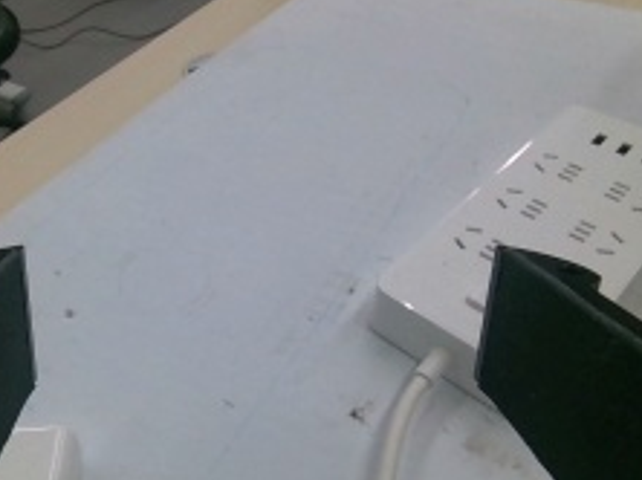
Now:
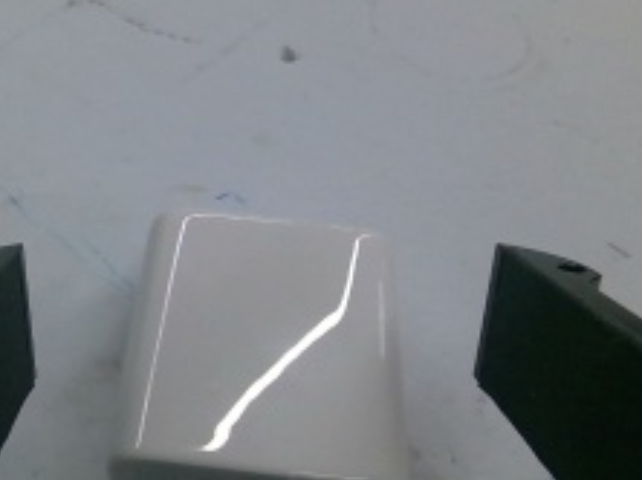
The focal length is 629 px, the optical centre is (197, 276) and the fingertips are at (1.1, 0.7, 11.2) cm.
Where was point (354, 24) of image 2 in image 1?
[110, 285]
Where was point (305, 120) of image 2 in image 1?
[71, 355]
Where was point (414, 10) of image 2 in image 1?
[147, 269]
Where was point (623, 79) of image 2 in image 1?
[257, 295]
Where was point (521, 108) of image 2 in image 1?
[194, 325]
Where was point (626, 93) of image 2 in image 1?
[257, 304]
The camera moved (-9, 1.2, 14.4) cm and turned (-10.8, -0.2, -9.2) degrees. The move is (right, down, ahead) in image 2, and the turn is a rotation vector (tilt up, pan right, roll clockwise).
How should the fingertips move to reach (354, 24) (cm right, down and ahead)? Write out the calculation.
Match in image 1: (110, 285)
Lens distortion: small
With the camera's turn undone = (110, 285) rotated by (10.8, 0.2, 9.2) degrees = (120, 152)
Disparity in x = 120 - 354 = -234 px
Pixels from centre = 120 - 197 = -77 px
Depth = (focal length · move right - pixels from centre · move ahead) / disparity = (629 · (-9) - (-77) · 14.4) / (-234) = (-5661 - (-1108.8)) / (-234) = -4552.2 / (-234) = 19.5 cm
Right of the camera = (x - centre x) · depth / focal length = (354 - 197) · 19.5 / 629 = 4.9 cm
Down from the camera = (y - centre y) · depth / focal length = (24 - 276) · 19.5 / 629 = -7.8 cm
From the fingertips = (right, down, depth) - fingertips = (4.9, -7.8, 19.5) - (1.1, 0.7, 11.2) = (3.8, -8.5, 8.3) cm
If I closed now, would that point be between the fingertips? no
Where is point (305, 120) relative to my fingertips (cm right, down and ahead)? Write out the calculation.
Match in image 1: (71, 355)
Lens distortion: small
With the camera's turn undone = (71, 355) rotated by (10.8, 0.2, 9.2) degrees = (72, 216)
Disparity in x = 72 - 305 = -233 px
Pixels from centre = 72 - 197 = -125 px
Depth = (focal length · move right - pixels from centre · move ahead) / disparity = (629 · (-9) - (-125) · 14.4) / (-233) = (-5661 - (-1800)) / (-233) = -3861 / (-233) = 16.6 cm
Right of the camera = (x - centre x) · depth / focal length = (305 - 197) · 16.6 / 629 = 2.9 cm
Down from the camera = (y - centre y) · depth / focal length = (120 - 276) · 16.6 / 629 = -4.1 cm
From the fingertips = (right, down, depth) - fingertips = (2.9, -4.1, 16.6) - (1.1, 0.7, 11.2) = (1.8, -4.8, 5.4) cm
If I closed now, would that point be between the fingertips? no
